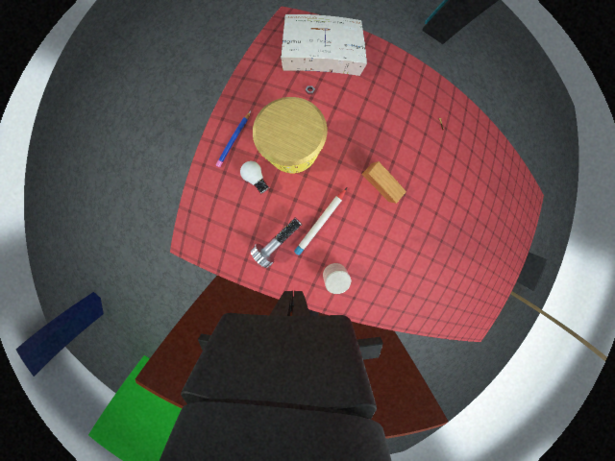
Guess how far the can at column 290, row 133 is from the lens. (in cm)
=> 17.8 centimetres from the camera.
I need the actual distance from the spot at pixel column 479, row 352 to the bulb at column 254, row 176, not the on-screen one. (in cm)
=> My estimate is 296.4 centimetres.
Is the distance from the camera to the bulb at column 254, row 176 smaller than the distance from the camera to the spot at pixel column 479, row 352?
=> yep
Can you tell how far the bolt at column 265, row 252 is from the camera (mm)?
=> About 288 millimetres from the camera.
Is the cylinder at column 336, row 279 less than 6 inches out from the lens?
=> nope
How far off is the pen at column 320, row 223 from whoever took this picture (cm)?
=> It's roughly 29.9 centimetres from the lens.
